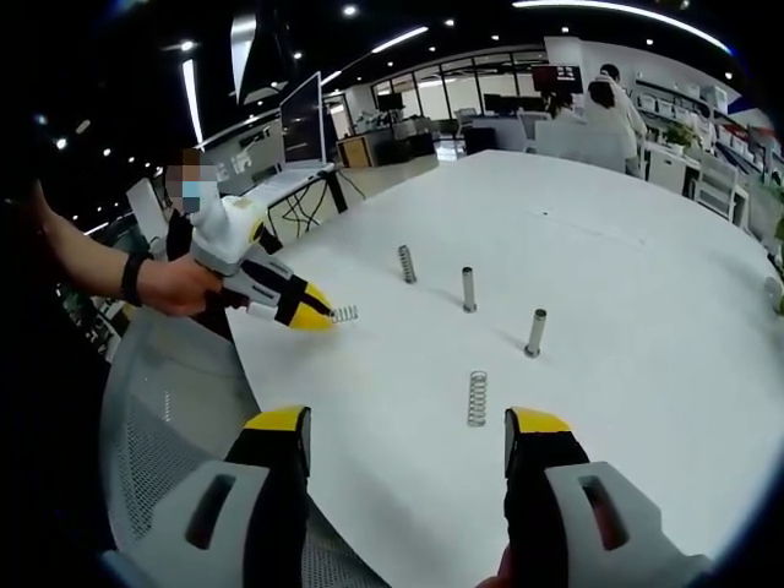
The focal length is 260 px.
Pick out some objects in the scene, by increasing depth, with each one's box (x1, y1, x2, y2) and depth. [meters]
metal pin: [524, 309, 546, 359], 0.238 m
metal pin: [462, 267, 477, 312], 0.303 m
metal pin: [398, 245, 417, 284], 0.345 m
computer monitor: [281, 72, 326, 164], 0.503 m
white chair: [535, 120, 626, 173], 0.773 m
computer monitor: [514, 97, 545, 111], 3.590 m
computer monitor: [484, 94, 505, 113], 3.875 m
computer monitor: [377, 93, 404, 111], 3.911 m
white chair: [454, 108, 478, 136], 4.412 m

